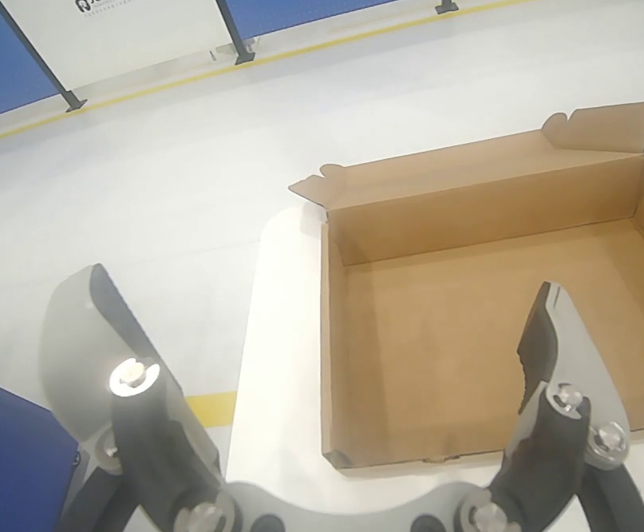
Question: Work out how far pixel [136, 9] is from the camera's viewpoint. I need it in centimeters.
Answer: About 278.7 cm

Question: Need depth of pixel [398, 133] from the camera. I need it in centimeters.
Answer: About 187.2 cm

Question: Give the range difference of pixel [37, 434] relative to pixel [306, 225]. I need it in centimeters.
Answer: About 52.6 cm

Question: I want to know how far pixel [353, 10] is from the camera. I need it in centimeters.
Answer: About 274.0 cm

Question: When you look at this photo, can you tell me which of the two, pixel [530, 180] or pixel [584, 124], is positioned farther away from the camera that took it?
Answer: Pixel [584, 124]

Question: Can you measure pixel [306, 225] to pixel [37, 434]? I need it in centimeters.
Answer: About 101.9 cm

Question: In the actual world, pixel [398, 133] is how far from pixel [530, 180]? I need it in centimeters.
Answer: About 163.9 cm

